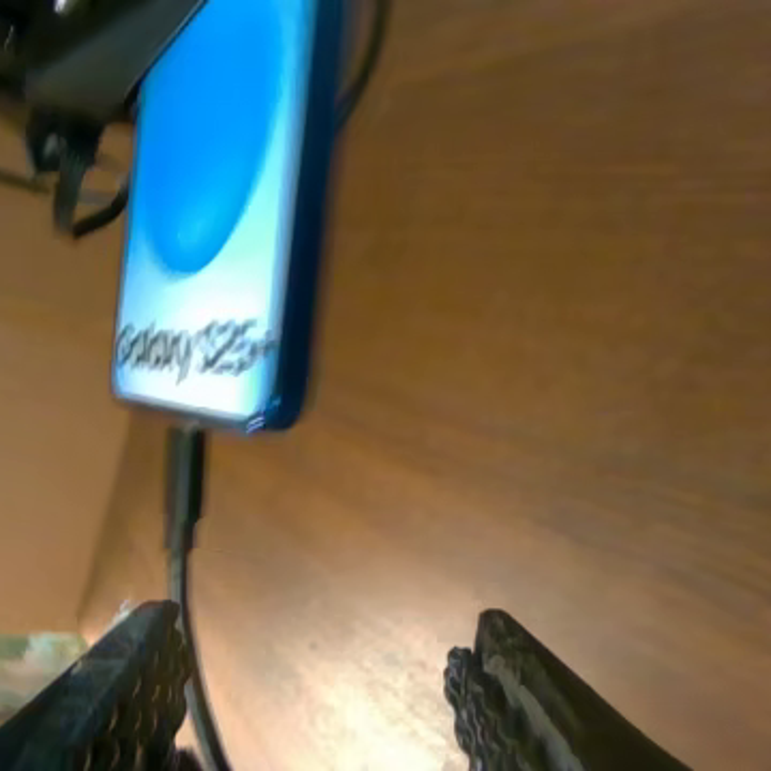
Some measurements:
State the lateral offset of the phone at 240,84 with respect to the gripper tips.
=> 1.6 centimeters to the left
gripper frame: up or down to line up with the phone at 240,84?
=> up
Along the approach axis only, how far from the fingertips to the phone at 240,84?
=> 6.1 centimeters
